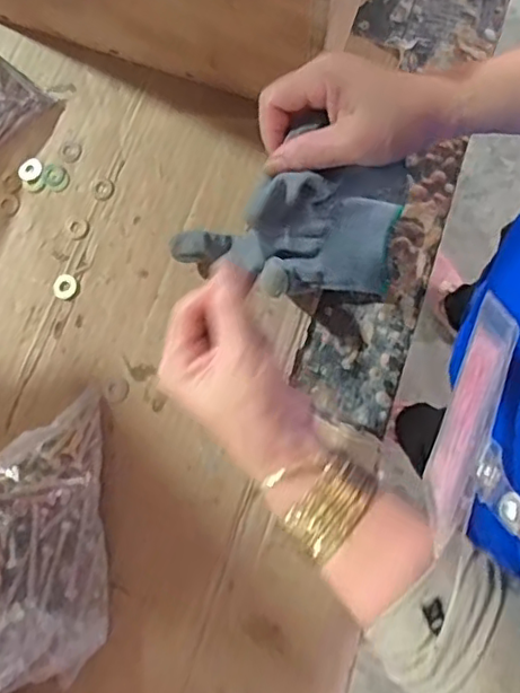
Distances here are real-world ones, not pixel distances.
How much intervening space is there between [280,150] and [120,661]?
1.211 ft

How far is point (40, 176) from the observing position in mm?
532

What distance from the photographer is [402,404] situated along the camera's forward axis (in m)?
1.287

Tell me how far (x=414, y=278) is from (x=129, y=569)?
0.977ft

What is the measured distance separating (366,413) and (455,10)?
355 mm

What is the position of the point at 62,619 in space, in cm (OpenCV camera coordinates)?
(-12.0, 15.5, 46.9)

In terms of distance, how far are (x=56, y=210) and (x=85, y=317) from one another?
92 millimetres

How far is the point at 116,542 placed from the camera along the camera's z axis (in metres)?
0.532

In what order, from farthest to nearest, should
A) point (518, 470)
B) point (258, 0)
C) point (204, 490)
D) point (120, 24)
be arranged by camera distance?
point (204, 490) → point (120, 24) → point (258, 0) → point (518, 470)

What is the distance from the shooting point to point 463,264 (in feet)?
4.201

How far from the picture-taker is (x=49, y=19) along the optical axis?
19.56 inches

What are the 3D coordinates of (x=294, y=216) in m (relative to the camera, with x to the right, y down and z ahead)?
(0.021, -0.081, 0.383)

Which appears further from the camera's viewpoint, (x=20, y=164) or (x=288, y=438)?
(x=20, y=164)

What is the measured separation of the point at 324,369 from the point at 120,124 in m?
0.264

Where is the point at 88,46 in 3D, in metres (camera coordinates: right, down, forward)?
(-0.152, -0.262, 0.523)

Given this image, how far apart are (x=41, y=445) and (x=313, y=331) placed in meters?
0.209

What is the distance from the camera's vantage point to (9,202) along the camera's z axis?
536 mm

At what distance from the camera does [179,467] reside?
52.5 centimetres

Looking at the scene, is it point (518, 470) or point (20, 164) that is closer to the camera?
point (518, 470)

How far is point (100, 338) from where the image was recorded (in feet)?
1.741

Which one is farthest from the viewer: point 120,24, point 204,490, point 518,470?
point 204,490

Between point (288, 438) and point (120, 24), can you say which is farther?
point (120, 24)

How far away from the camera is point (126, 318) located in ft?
1.737
